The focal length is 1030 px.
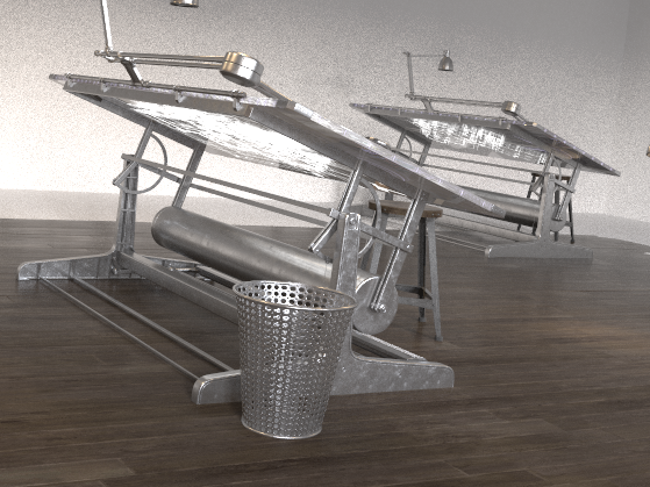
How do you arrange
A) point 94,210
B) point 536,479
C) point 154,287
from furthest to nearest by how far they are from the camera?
point 94,210, point 154,287, point 536,479

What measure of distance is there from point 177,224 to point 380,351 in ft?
4.07

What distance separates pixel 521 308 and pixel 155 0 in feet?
14.1

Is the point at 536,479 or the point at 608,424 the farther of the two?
the point at 608,424

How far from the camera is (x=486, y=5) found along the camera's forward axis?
1002 cm

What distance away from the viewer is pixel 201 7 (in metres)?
8.32

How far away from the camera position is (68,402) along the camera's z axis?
2.90 metres

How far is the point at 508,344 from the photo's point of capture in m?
4.38

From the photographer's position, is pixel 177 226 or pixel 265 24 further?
pixel 265 24

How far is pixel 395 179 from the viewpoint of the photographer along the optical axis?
11.2 ft

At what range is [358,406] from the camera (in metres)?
3.24

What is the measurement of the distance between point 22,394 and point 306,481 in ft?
2.95

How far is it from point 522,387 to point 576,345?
0.89 m

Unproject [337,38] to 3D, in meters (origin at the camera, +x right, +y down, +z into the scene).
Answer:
(0.12, -1.83, 9.12)

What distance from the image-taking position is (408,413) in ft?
10.6

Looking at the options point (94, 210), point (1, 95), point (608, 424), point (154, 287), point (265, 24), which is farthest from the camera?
point (265, 24)

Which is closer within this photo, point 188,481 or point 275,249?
point 188,481

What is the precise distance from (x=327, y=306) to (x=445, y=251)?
4.00 metres

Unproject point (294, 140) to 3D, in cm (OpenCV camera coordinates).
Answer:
(-9, -32, 315)

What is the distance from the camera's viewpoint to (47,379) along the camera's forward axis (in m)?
3.09

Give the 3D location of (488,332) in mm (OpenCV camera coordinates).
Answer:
(695, 377, 4561)

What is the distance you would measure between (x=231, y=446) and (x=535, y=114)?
844cm

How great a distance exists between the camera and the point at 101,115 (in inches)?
315
